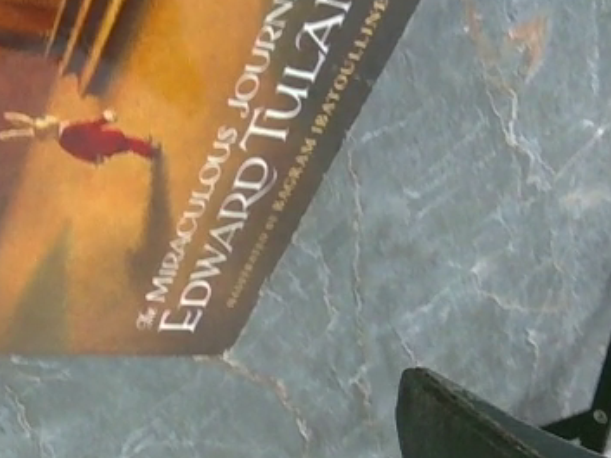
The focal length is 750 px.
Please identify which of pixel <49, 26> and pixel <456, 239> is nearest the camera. pixel <49, 26>
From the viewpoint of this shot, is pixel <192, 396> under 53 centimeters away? yes
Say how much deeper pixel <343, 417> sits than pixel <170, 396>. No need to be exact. around 5 centimeters
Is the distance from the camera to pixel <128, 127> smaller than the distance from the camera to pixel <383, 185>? yes
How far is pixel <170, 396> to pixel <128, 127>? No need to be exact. around 11 centimeters
